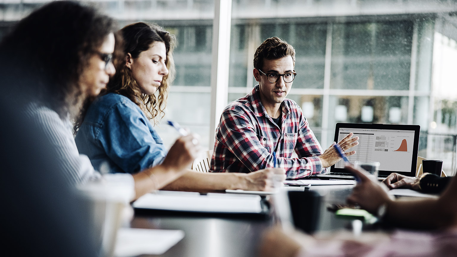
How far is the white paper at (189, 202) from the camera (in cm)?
112.5
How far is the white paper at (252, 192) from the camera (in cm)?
136.9
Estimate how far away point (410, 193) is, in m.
1.48
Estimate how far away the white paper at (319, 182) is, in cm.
178.6
